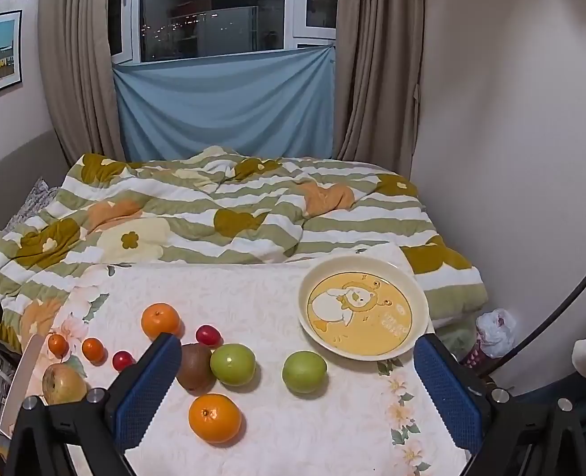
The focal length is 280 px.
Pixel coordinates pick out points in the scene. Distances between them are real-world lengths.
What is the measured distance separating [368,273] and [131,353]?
0.403 meters

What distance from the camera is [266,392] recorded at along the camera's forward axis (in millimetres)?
297

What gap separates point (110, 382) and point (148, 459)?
0.128 metres

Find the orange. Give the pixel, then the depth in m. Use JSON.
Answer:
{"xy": [215, 418], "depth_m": 0.228}

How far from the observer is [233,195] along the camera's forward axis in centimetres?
107.9

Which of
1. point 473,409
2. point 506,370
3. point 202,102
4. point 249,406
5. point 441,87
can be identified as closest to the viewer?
point 473,409

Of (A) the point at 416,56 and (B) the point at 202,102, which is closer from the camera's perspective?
(A) the point at 416,56

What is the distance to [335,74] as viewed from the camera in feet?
4.064

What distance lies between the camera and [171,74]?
1264 mm

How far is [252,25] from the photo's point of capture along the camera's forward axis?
1.172 meters

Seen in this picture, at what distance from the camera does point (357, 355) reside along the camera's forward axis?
30.4 cm

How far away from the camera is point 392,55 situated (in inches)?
43.69

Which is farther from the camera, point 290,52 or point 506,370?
point 290,52

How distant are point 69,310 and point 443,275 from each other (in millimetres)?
812

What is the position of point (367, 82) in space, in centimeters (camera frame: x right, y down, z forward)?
(37.1, -79.8, 120.0)

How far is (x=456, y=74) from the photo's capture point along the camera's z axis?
84.2 cm

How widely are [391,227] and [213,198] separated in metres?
0.689

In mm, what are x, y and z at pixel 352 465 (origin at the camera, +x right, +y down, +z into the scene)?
(65, 247, 219)
